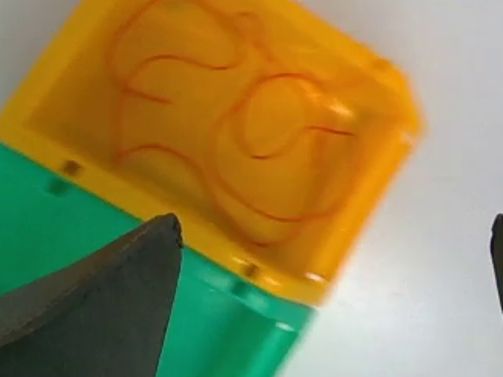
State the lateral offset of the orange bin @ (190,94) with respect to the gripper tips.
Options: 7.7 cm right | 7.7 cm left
7.7 cm left
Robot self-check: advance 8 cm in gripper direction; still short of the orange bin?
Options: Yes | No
Yes
